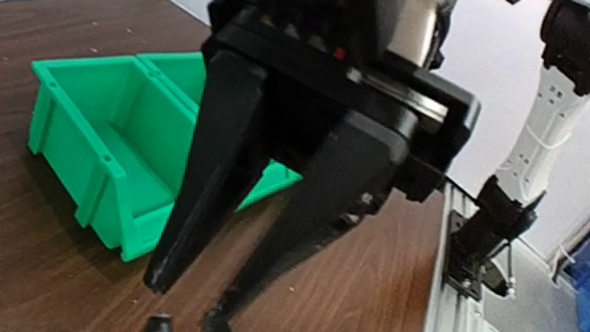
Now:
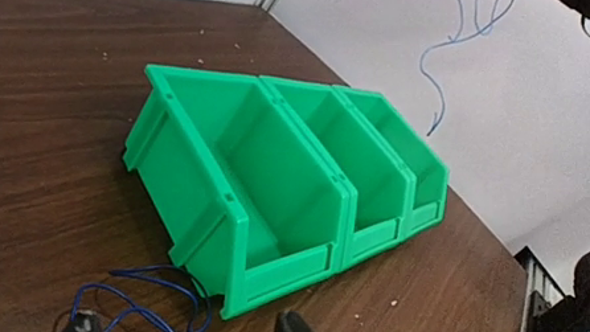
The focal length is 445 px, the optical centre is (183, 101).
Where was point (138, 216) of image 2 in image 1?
[46, 190]
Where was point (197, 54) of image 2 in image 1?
[91, 45]
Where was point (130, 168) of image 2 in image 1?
[35, 152]
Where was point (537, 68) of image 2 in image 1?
hidden
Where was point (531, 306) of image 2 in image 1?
[448, 224]
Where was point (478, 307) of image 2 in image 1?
[389, 230]
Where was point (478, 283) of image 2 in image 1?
[387, 209]
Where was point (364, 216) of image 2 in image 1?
hidden
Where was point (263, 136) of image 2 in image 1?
[147, 106]
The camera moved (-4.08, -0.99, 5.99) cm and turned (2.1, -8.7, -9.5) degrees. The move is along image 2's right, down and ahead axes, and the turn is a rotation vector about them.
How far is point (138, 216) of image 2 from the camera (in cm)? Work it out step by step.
Same point in image 1: (46, 190)
Lens distortion: too large to triangulate
Depth ≈ 32.0 cm
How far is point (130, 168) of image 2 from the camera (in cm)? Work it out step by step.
Same point in image 1: (35, 152)
Lens distortion: too large to triangulate
Depth ≈ 34.9 cm
